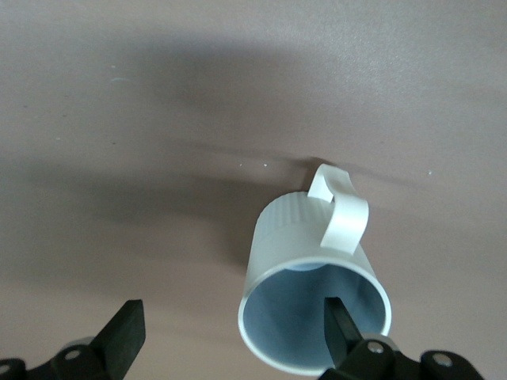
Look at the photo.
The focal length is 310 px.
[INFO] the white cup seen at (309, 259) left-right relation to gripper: right
